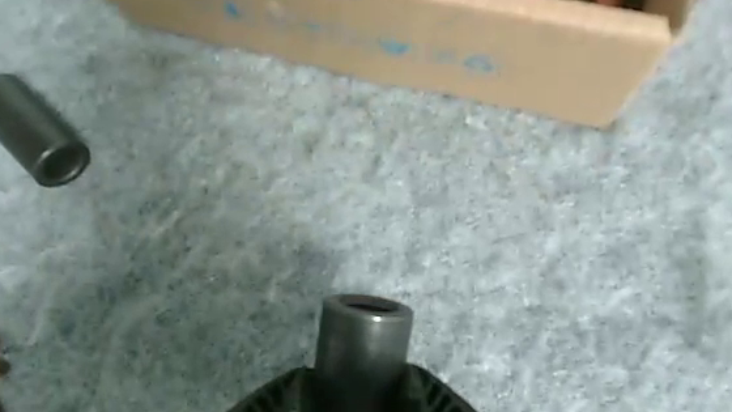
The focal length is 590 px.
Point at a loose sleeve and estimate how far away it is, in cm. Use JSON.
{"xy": [30, 130], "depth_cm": 17.5}
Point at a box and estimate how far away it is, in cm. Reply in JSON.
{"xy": [383, 26], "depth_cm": 14.6}
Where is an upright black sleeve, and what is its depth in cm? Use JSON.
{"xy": [364, 332], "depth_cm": 11.5}
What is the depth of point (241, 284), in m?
0.175
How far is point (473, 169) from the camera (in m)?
0.172
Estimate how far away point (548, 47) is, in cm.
13.5
